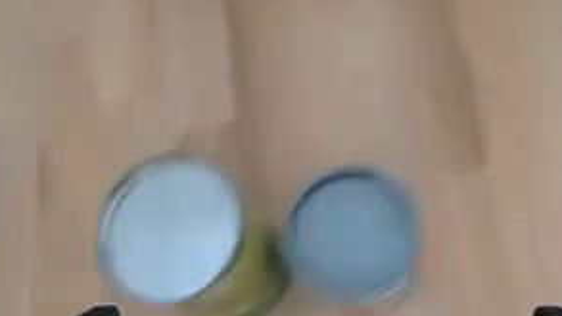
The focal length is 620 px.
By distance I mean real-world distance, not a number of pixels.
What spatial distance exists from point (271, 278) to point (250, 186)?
0.228ft

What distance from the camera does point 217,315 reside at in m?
0.306

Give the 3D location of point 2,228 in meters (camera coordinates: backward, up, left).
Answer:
(-0.401, -0.046, 0.181)

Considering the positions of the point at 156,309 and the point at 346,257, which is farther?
the point at 156,309

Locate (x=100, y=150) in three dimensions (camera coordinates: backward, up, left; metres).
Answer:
(-0.404, 0.004, 0.116)

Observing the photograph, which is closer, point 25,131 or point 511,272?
point 511,272

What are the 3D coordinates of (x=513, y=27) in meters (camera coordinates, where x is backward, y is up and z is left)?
(-0.365, 0.073, -0.132)

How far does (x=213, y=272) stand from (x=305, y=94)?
0.159m

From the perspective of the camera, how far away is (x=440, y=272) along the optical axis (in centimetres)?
32.6

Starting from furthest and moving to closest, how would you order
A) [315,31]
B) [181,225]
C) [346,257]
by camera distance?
1. [315,31]
2. [346,257]
3. [181,225]

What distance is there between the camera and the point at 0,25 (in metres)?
0.463

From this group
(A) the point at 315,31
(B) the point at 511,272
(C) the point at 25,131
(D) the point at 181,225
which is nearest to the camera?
(D) the point at 181,225

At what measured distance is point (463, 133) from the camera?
35.0cm

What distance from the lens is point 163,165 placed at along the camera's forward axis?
277 millimetres

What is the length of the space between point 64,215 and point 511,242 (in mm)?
267

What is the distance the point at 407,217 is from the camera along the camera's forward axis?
0.286 m

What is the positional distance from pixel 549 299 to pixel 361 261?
104mm

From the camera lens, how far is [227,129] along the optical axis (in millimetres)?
387

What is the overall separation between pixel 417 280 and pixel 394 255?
0.055 metres

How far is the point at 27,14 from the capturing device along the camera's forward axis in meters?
0.460

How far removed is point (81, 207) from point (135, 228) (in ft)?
0.449

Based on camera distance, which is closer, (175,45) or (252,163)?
(252,163)

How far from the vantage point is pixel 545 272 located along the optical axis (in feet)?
1.028
